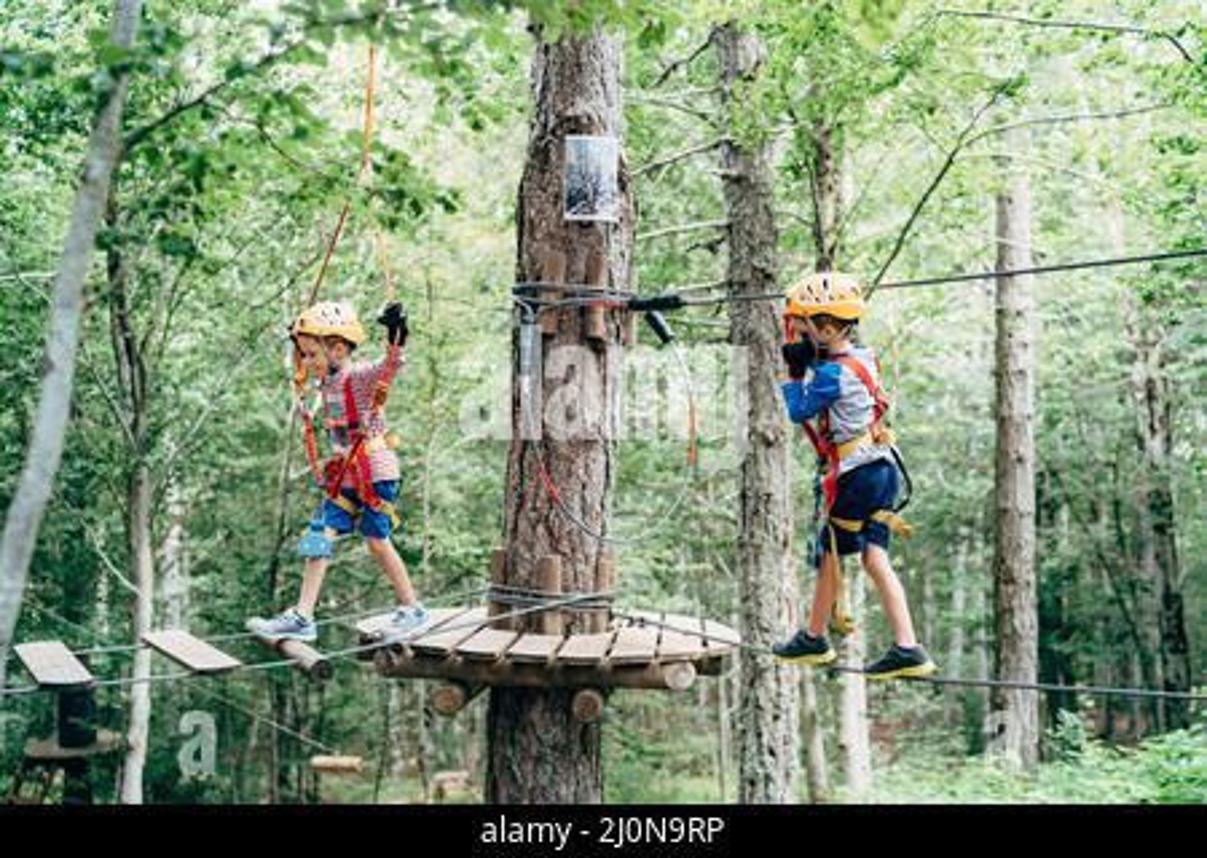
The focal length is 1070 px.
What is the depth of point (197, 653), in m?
3.65
